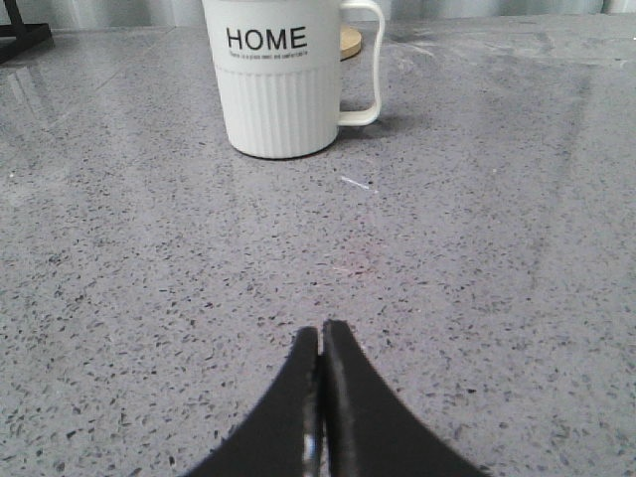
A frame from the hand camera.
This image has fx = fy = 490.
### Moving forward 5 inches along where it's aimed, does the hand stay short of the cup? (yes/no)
yes

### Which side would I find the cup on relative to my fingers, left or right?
left

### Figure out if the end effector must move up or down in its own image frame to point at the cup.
up

